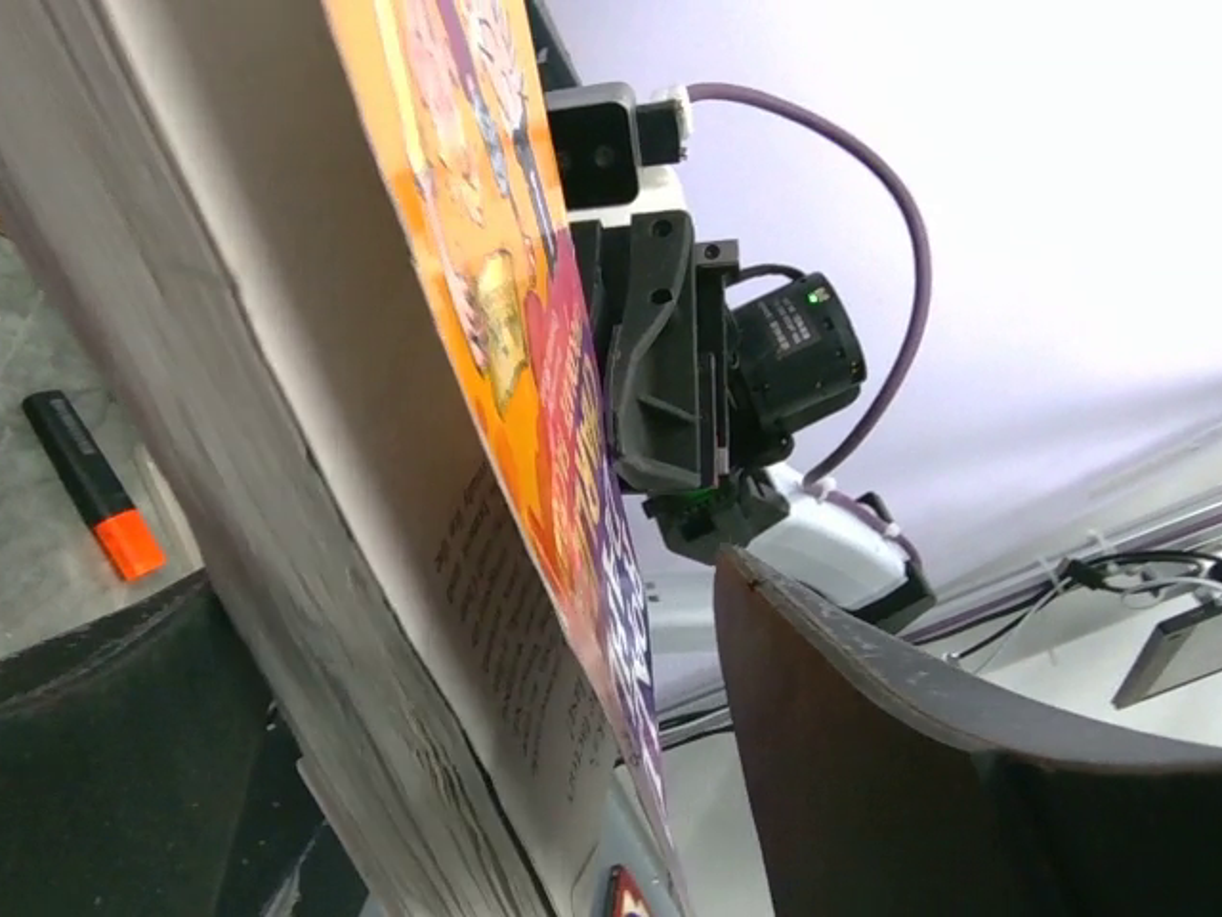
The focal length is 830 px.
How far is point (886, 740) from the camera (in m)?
0.08
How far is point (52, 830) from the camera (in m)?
0.08
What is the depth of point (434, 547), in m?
0.10
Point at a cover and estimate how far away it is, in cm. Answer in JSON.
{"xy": [487, 190], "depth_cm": 12.8}
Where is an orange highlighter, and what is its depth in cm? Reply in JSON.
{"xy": [105, 507], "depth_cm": 41.2}
